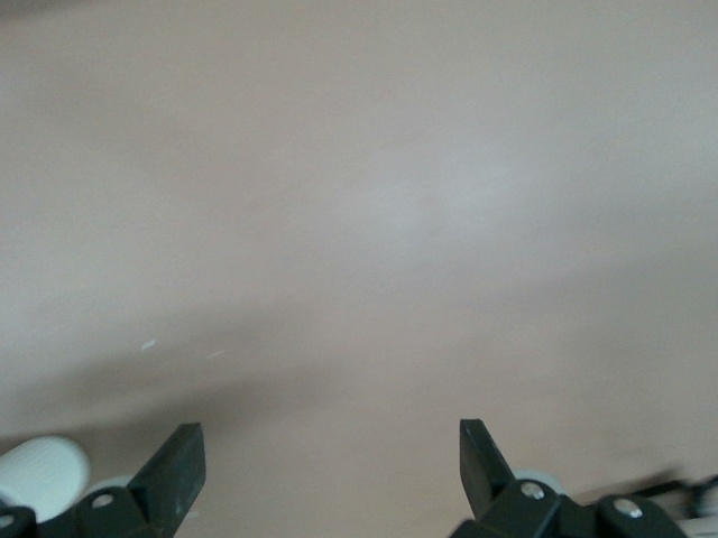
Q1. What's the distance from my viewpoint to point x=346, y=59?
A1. Somewhere near 17.7 in.

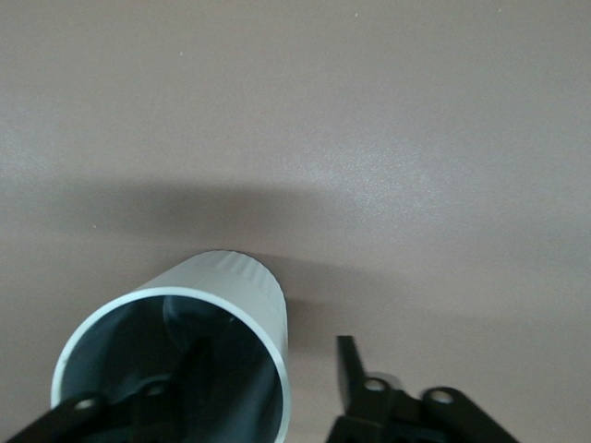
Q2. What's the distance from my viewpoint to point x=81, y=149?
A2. Somewhere near 8.1 in.

